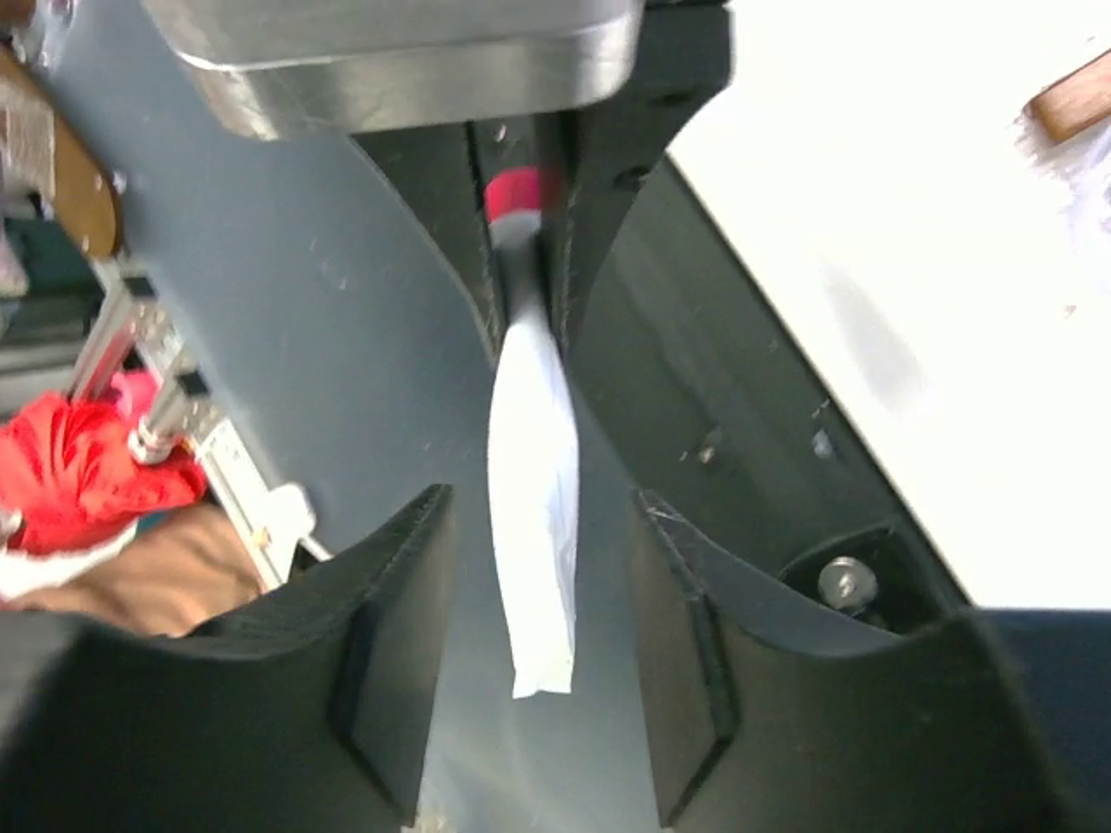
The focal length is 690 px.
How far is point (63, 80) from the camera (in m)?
0.717
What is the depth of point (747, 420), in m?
0.400
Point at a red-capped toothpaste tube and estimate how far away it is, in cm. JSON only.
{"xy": [533, 434], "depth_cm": 18.3}
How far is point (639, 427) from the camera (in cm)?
43.9
